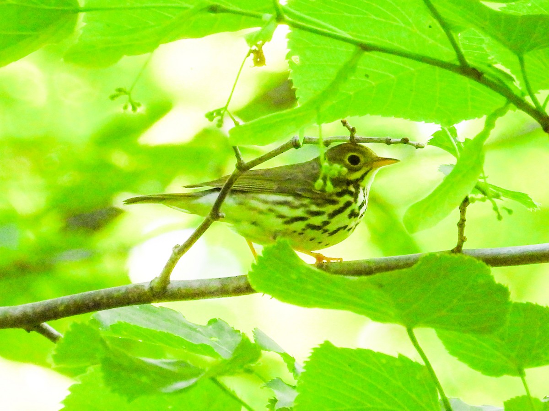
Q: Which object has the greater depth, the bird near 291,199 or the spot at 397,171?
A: the spot at 397,171
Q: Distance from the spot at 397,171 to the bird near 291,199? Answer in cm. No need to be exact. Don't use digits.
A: ten centimetres
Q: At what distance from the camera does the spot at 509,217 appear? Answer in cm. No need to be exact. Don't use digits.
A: fifty-seven centimetres
